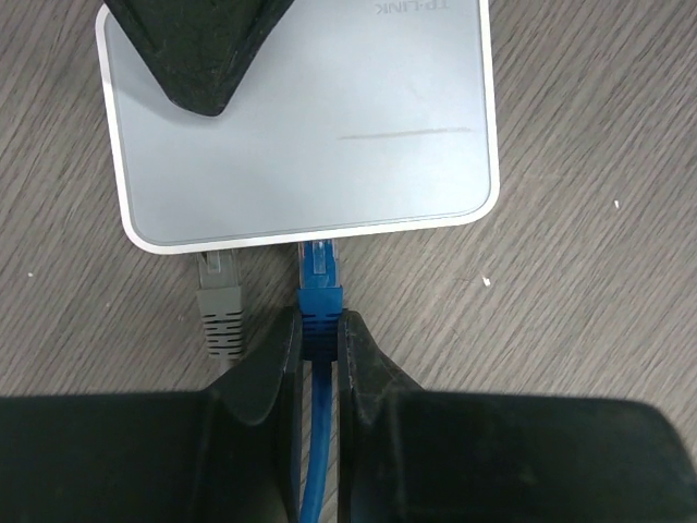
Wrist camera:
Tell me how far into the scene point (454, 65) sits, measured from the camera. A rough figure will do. 5 inches.
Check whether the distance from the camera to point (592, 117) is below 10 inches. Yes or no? Yes.
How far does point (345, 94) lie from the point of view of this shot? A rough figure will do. 5 inches.
